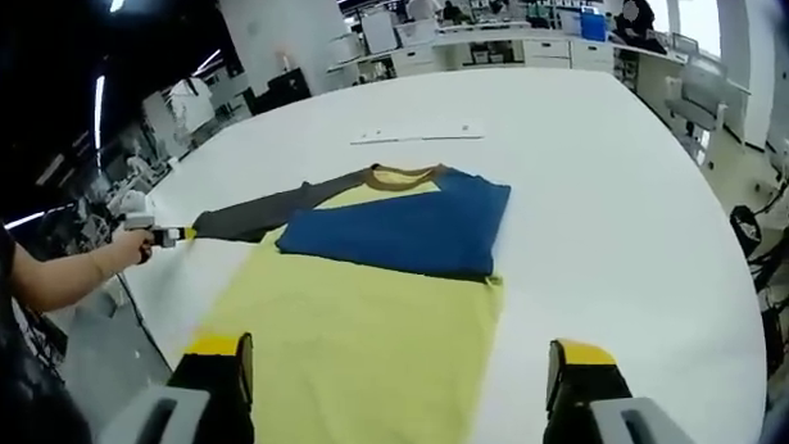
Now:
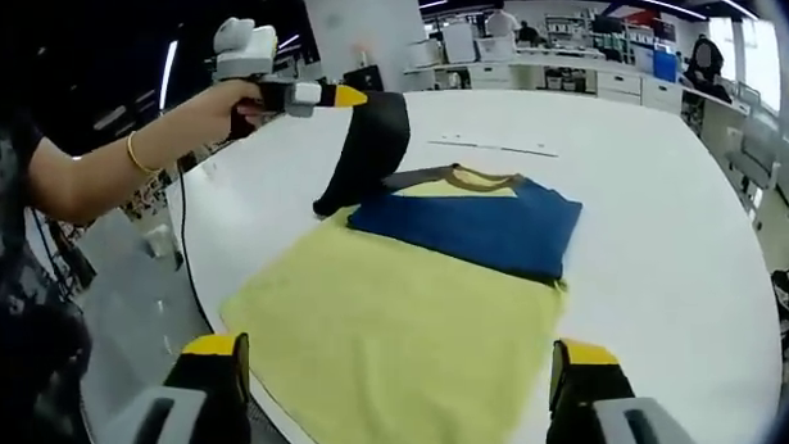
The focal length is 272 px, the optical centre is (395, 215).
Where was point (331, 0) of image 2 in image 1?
[249, 9]
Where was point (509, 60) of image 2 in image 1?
[432, 42]
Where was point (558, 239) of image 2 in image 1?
[487, 229]
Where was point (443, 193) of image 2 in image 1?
[364, 199]
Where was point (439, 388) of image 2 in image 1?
[387, 406]
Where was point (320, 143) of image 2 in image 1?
[247, 162]
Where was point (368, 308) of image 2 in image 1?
[307, 336]
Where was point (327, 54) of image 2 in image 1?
[250, 64]
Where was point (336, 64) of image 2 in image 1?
[260, 73]
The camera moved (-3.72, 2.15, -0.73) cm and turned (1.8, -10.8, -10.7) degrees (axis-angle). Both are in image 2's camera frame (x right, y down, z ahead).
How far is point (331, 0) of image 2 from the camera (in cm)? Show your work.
Same point in image 1: (249, 9)
Lens distortion: too large to triangulate
Depth by eye ≈ 238.8 cm
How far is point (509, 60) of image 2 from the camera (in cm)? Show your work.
Same point in image 1: (432, 42)
Lens distortion: too large to triangulate
Depth by eye ≈ 197.4 cm
